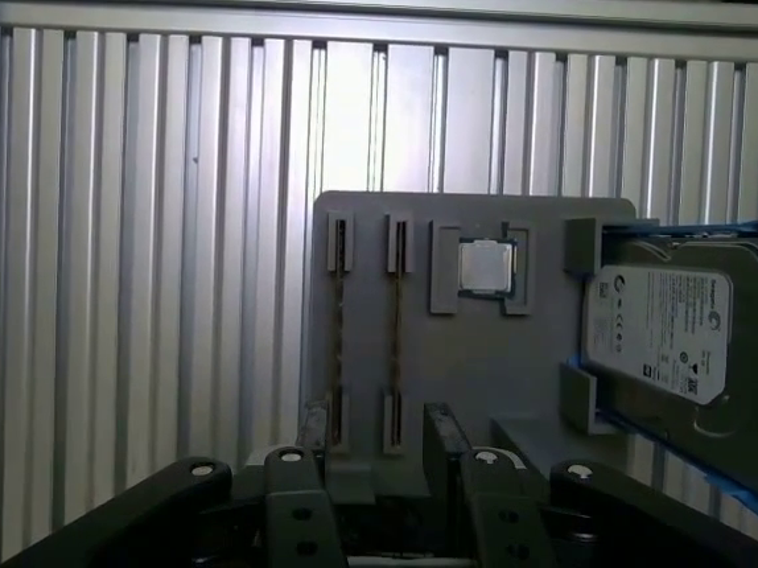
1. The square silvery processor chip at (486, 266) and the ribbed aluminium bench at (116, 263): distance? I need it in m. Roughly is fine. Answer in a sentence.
That's roughly 0.23 meters.
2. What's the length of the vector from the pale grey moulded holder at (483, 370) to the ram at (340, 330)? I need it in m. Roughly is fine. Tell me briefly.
Estimated: 0.10 meters.
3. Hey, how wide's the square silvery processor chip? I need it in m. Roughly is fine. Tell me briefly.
roughly 0.03 meters
